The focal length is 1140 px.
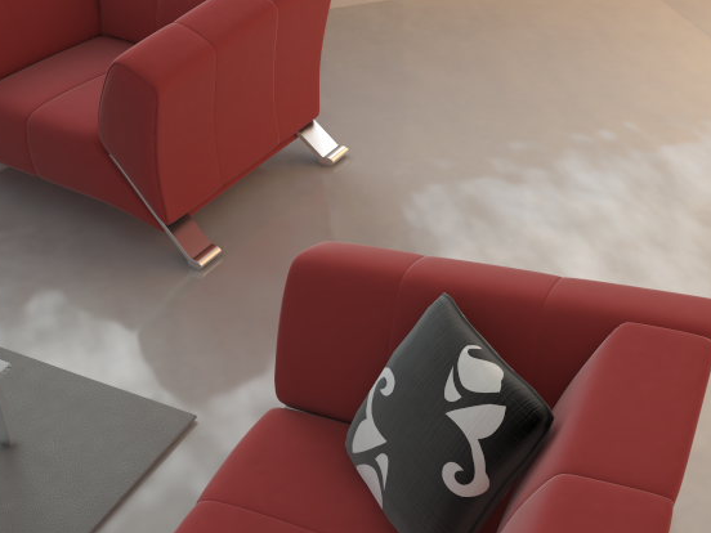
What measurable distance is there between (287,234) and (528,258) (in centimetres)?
79

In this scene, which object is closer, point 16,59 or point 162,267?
point 162,267

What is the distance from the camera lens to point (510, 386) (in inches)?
81.4

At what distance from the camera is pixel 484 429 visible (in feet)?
6.76

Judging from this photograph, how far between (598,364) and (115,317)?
69.9 inches

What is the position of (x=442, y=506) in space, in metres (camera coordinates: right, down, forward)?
(0.16, 0.43, 2.10)

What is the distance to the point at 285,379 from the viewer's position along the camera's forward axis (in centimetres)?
252

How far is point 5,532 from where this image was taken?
9.17 feet

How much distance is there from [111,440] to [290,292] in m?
0.82

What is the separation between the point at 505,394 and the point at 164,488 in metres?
1.15

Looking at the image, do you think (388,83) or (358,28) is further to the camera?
(358,28)

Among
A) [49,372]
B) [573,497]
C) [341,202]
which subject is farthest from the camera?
[341,202]

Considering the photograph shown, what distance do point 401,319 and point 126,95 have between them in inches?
53.2

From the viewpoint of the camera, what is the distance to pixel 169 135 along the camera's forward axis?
3420 mm

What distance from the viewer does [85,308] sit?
11.4ft

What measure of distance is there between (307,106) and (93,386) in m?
1.32

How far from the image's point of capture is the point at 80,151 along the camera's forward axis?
3581 millimetres

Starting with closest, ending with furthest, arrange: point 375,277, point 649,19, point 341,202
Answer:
point 375,277 < point 341,202 < point 649,19

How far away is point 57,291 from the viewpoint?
11.7 ft

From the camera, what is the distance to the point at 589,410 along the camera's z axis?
199cm

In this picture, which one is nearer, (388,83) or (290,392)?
(290,392)

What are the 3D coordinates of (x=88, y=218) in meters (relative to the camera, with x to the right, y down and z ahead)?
(-0.89, -0.16, 3.88)

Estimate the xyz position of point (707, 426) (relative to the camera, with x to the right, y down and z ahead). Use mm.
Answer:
(914, 416, 2946)
